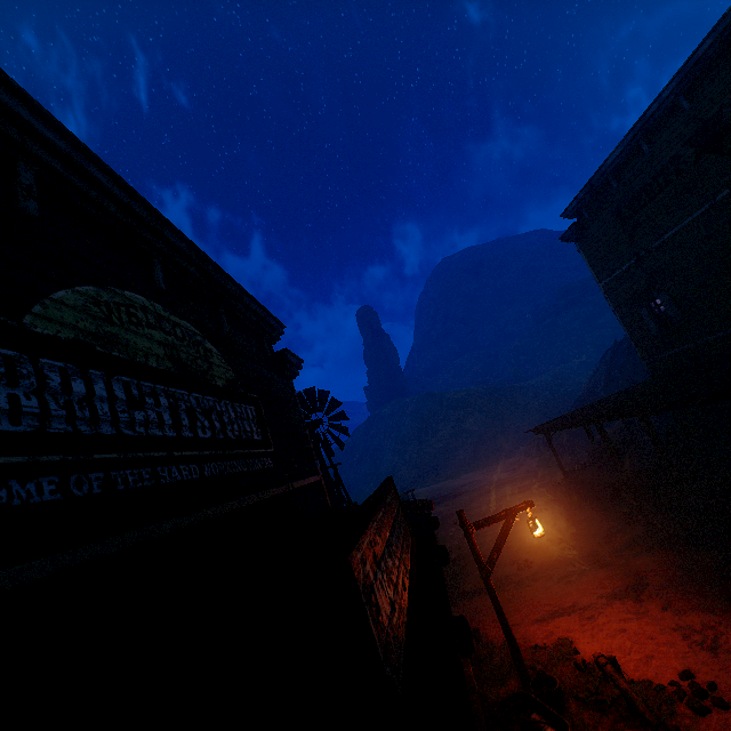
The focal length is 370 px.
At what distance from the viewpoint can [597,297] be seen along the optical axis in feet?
230

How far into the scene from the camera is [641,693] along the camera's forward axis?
592 centimetres

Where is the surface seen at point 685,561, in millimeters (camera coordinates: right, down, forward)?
(8197, 5012, 9352)

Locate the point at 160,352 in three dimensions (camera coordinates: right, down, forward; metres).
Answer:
(-2.46, -0.16, 4.39)

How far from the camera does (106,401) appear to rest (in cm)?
333

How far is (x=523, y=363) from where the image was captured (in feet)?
261

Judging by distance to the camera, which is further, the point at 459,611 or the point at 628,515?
the point at 628,515

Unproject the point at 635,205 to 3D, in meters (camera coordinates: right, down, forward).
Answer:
(10.65, -6.33, 14.41)

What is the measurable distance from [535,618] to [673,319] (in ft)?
40.7

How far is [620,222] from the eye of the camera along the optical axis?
15.3m

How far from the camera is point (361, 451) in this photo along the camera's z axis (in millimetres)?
71562

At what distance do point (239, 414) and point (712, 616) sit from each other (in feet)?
32.3

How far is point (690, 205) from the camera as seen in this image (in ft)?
41.2

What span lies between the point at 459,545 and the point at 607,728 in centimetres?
1191

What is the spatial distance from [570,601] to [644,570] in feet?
7.10

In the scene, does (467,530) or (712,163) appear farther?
(712,163)

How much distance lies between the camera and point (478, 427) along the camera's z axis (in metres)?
49.4

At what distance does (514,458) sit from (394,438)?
25690 mm

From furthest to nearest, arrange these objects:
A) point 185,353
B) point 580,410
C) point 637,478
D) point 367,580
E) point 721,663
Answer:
point 580,410 → point 637,478 → point 721,663 → point 185,353 → point 367,580

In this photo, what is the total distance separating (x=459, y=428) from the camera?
5103 centimetres

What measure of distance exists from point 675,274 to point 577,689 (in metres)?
14.1

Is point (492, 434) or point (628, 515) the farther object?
point (492, 434)

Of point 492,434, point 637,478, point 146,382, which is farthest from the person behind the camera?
point 492,434
